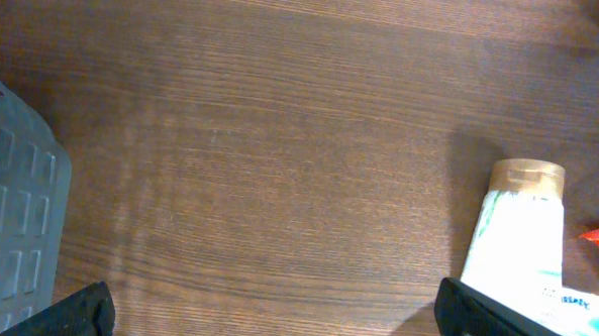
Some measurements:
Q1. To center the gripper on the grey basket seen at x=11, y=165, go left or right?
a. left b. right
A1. a.

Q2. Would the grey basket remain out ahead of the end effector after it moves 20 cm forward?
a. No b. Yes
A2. a.

